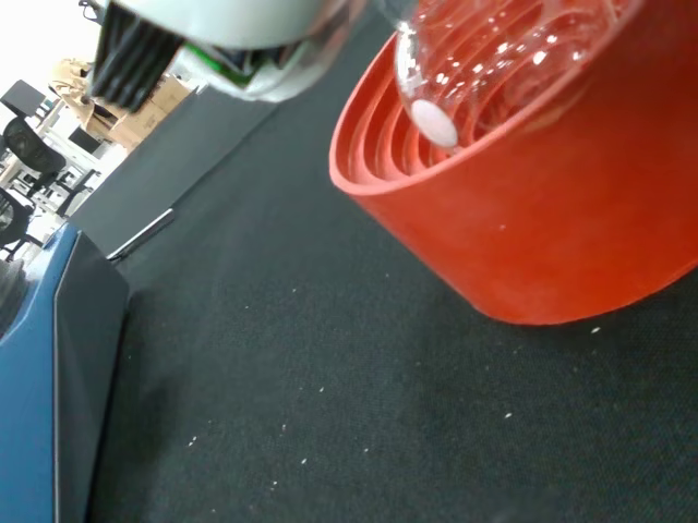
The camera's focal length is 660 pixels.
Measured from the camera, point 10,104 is 4658 mm away.
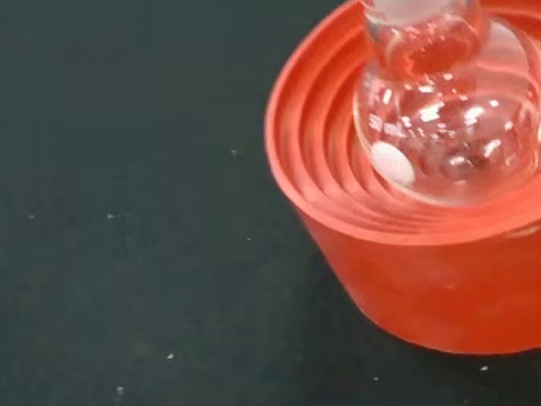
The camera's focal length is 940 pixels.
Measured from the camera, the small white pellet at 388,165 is 227 mm away.
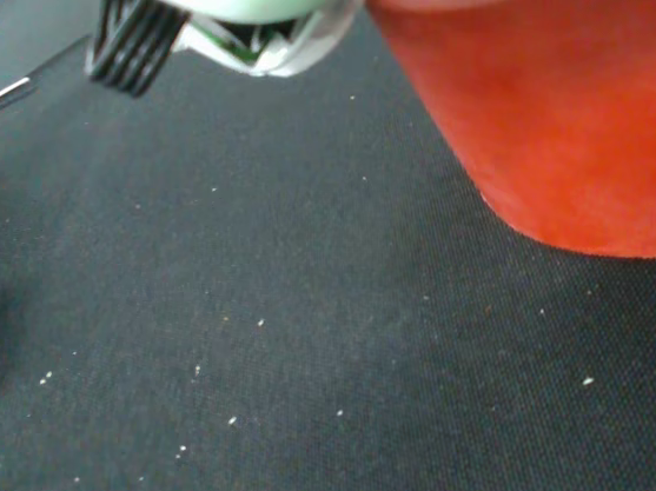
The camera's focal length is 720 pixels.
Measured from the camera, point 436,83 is 111 mm away.
